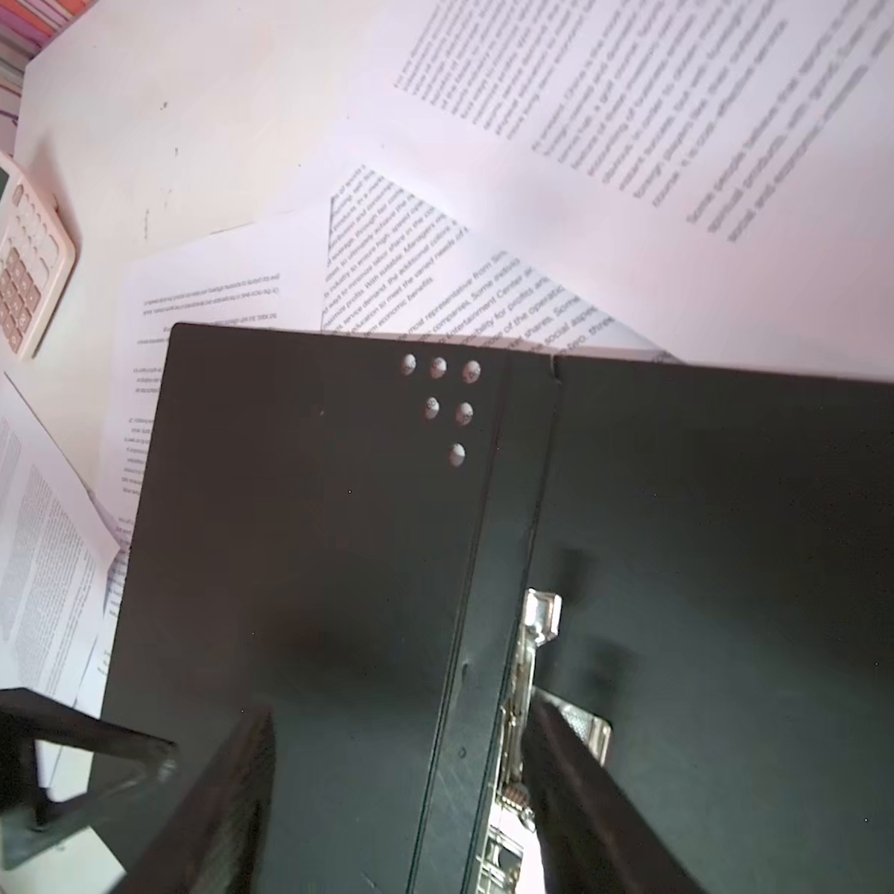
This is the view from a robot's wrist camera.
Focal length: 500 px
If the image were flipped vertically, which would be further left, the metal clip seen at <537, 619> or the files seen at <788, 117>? the metal clip
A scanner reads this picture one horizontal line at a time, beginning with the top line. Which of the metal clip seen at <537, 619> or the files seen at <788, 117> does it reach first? the files
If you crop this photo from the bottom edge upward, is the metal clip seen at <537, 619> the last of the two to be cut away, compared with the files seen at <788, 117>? no
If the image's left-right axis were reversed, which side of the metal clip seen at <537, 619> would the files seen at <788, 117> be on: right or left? left
